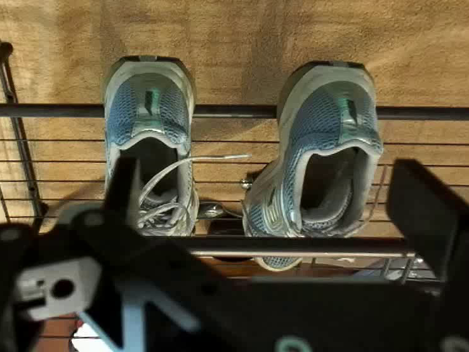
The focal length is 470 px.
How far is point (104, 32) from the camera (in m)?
0.58
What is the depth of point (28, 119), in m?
0.65
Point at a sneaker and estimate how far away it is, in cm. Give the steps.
Location: (149, 84)
Endpoints: (105, 147), (190, 144)
Size in pixels = sqrt((190 - 105)**2 + (147 - 144)**2) = 85 px
Actual size ~ 7.0 cm
Distance = focal length * actual size / size in pixels = 470 * 7.0 / 85 = 38.7 cm
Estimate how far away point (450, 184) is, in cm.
69.8
